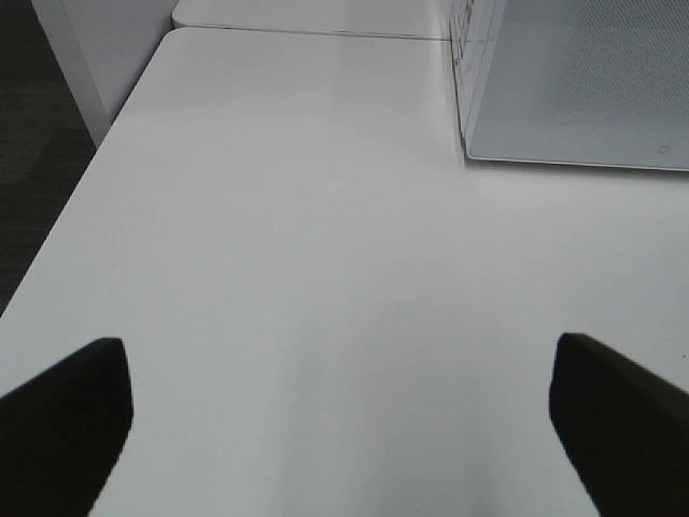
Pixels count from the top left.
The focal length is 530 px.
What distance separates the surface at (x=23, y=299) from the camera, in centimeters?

Estimated at 40.3cm.

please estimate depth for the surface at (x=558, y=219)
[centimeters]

Roughly 45.7cm from the viewpoint.

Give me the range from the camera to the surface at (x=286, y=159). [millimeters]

It's 510mm away.

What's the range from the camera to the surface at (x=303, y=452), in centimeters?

Approximately 32.8cm.

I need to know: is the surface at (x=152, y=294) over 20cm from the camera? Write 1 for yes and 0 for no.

1

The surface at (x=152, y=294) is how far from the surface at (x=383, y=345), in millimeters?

Around 180mm, point to point.

